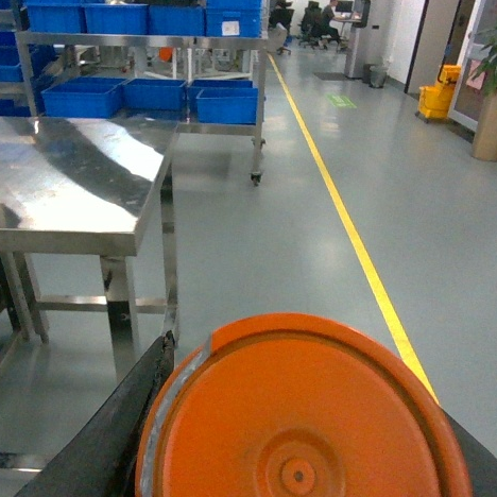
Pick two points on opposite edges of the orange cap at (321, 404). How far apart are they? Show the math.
True size ≈ 4.4 cm
Endpoints: (153, 404), (438, 404)
Size in the image = 438 - 153 = 285 px
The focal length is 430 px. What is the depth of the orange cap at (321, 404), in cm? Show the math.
Depth = focal length × true size / size in the image = 430 × 4.4 / 285 = 6.6 cm
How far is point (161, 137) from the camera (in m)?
1.000
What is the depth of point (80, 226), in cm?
61.2
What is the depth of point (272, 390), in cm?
6.4
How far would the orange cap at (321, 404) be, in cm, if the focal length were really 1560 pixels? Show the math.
Depth = focal length × true size / size in the image = 1560 × 4.4 / 285 = 24.1 cm
